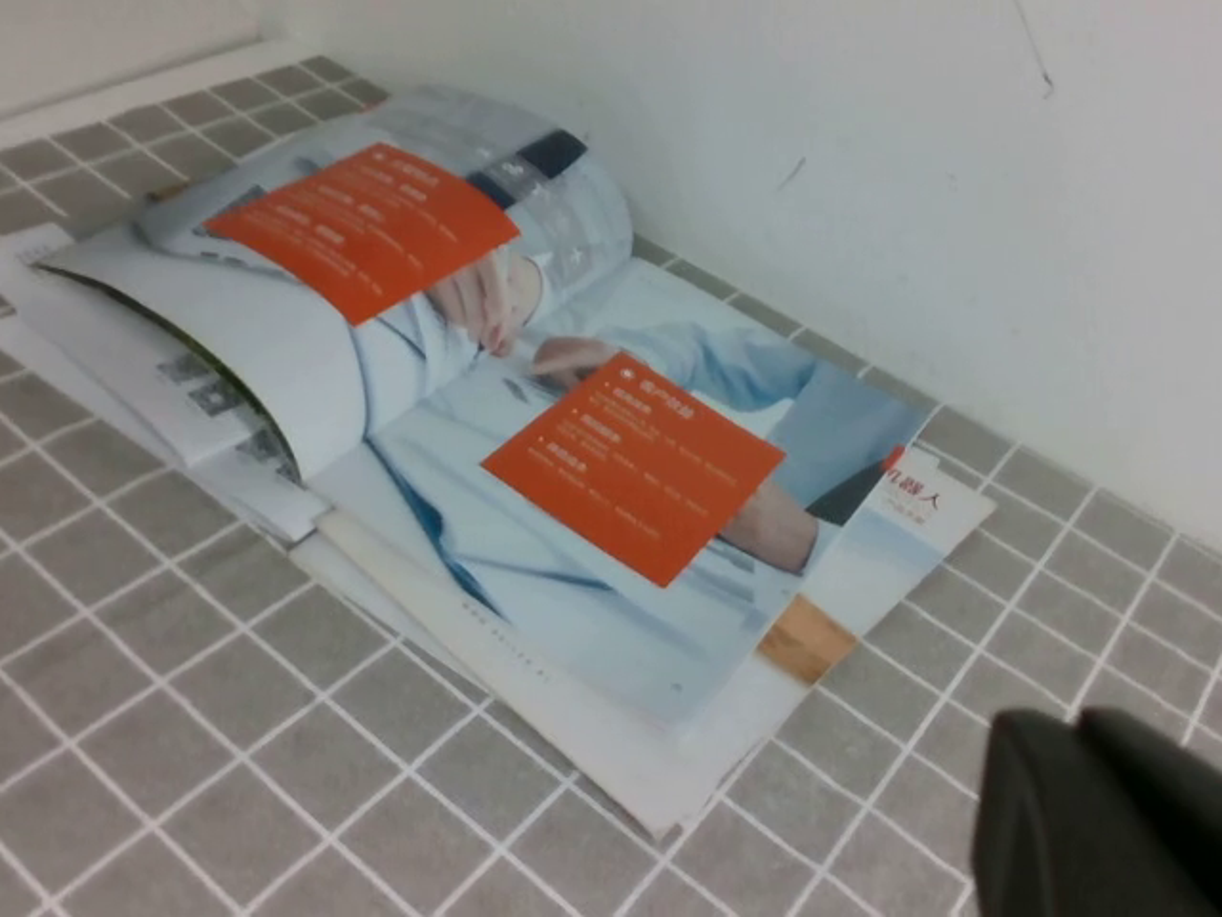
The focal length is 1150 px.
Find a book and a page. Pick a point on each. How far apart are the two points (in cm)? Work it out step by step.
Book: pixel (631, 461), depth: about 57.2 cm
Page: pixel (365, 230), depth: about 59.0 cm
Offset in the image plane: about 17.9 cm
Depth offset = 59.0 - 57.2 = 1.8 cm
Distance = sqrt(offset in the image plane^2 + depth offset^2) = sqrt(17.9^2 + 1.8^2) = 18.0 cm
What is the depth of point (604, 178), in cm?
69.6
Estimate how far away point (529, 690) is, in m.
0.47
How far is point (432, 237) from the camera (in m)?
0.60
